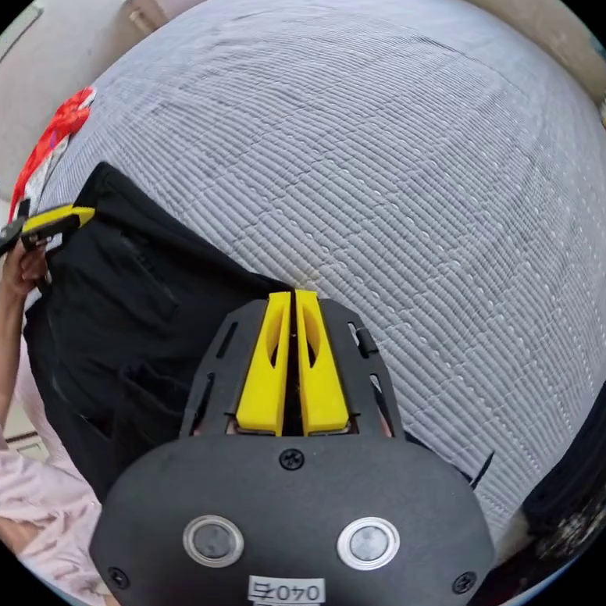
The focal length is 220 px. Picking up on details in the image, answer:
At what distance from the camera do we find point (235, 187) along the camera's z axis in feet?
0.559

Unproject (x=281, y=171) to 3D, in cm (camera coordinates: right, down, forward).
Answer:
(-1.8, -11.2, 16.6)

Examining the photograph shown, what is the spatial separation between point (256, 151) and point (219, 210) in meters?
0.068

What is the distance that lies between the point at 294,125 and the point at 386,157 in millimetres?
95

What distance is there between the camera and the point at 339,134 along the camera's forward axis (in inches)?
6.41

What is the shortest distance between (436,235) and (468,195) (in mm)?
57

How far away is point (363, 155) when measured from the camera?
157 mm

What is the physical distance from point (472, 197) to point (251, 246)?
19.5 centimetres

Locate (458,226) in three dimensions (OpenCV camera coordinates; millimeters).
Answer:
(125, -59, 142)

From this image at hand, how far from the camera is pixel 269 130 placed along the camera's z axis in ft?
0.567

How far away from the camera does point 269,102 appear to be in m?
0.178

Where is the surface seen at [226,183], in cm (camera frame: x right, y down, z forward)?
(-7.0, -10.7, 17.2)

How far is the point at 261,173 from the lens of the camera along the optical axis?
16.8 cm

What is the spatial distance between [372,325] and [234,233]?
12.8cm

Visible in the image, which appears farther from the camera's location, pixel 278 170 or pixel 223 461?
pixel 278 170

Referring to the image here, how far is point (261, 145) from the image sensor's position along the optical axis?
171 millimetres

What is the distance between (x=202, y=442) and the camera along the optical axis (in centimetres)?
4.7

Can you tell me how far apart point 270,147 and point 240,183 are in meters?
0.048

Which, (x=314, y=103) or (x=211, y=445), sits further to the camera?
(x=314, y=103)

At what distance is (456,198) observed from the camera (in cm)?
14.3

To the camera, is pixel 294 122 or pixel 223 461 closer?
pixel 223 461
